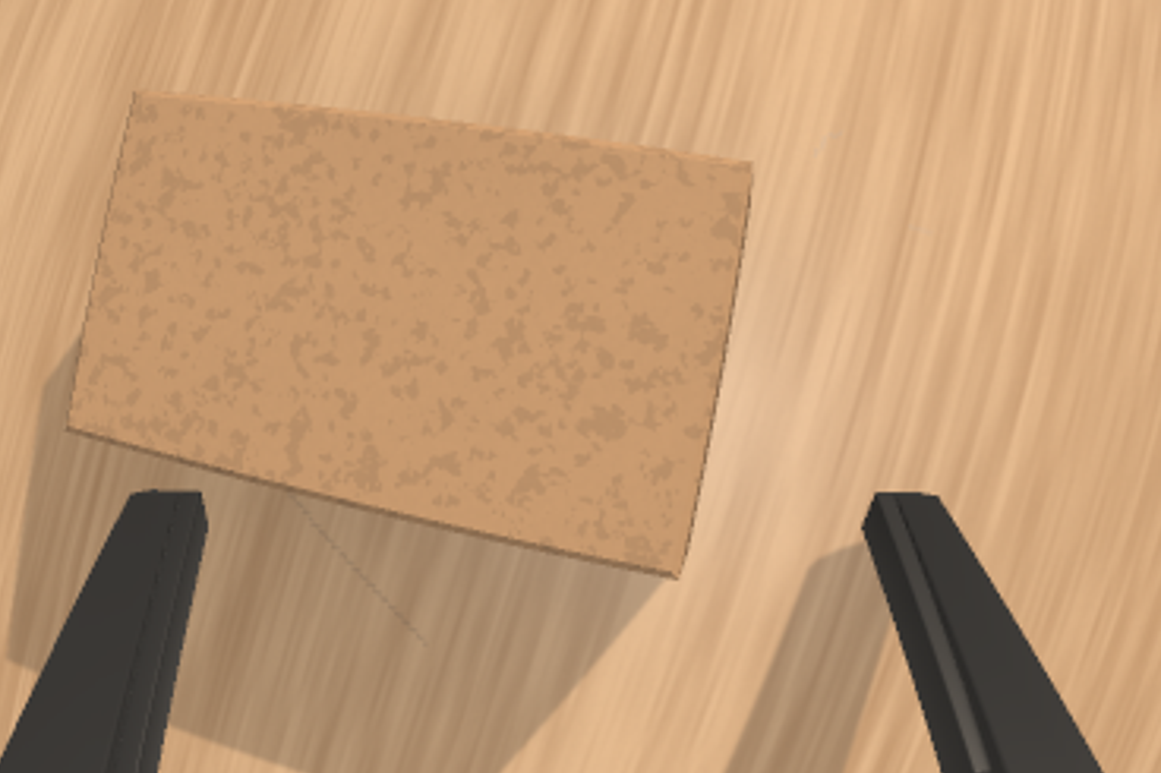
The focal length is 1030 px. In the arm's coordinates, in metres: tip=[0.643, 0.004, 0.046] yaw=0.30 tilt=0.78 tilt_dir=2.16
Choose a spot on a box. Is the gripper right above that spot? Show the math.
Box: pixel (421, 320)
Where the gripper would land, going straight down: (566, 503)
Offset right in the picture ~ -0.011 m
Offset up in the picture ~ 0.019 m
Picture right, in the arm's axes = (cos(yaw), sin(yaw)) = (cos(0.30), sin(0.30)) = (0.955, 0.296)
Picture up, in the arm's axes = (-sin(yaw), cos(yaw)) = (-0.296, 0.955)
Move = offset right * picture right + offset up * picture up = -0.011 * (0.955, 0.296) + 0.019 * (-0.296, 0.955) = (-0.016, 0.015) m
Target = tip + move = (0.643, 0.004) + (-0.016, 0.015) = (0.627, 0.019) m
Distance to move = sqrt((-0.016)**2 + 0.015**2) = 0.022 m
Lined up (within 0.02 m)? 0.022 >= 0.02, so no
